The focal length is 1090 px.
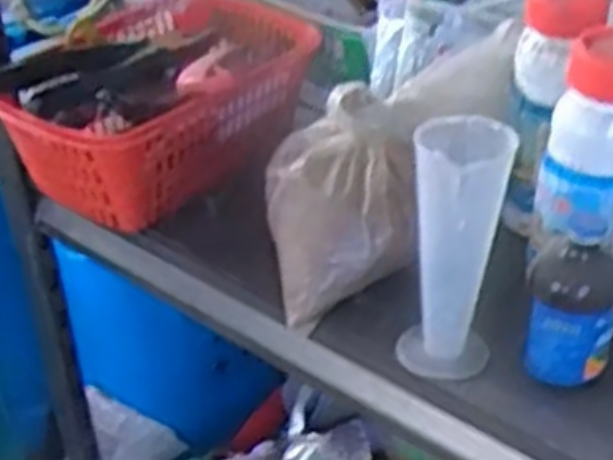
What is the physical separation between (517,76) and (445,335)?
17.1cm

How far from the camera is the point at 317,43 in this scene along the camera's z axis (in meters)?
0.78

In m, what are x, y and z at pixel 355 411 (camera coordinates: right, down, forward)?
(0.050, 0.184, 1.097)

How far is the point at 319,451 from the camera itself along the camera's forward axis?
935 millimetres

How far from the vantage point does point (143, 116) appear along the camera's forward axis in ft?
2.30

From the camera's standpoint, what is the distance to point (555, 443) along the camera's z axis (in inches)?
22.16

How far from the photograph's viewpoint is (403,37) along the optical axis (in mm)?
741

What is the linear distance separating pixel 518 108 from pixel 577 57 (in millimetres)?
94

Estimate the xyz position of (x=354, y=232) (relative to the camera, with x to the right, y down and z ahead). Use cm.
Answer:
(2.9, 0.2, 65.2)

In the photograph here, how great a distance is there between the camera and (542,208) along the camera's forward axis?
62.6 centimetres

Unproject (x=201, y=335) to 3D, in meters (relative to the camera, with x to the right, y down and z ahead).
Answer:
(-0.108, 0.110, 1.140)

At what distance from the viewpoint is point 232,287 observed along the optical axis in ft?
2.24

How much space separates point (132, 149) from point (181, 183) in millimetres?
56

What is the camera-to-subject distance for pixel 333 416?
108.5 centimetres

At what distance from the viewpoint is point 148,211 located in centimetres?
72.2

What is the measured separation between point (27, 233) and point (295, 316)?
0.26 meters

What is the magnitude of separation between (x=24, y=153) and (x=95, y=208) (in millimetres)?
59

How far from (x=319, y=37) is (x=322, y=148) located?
138 mm
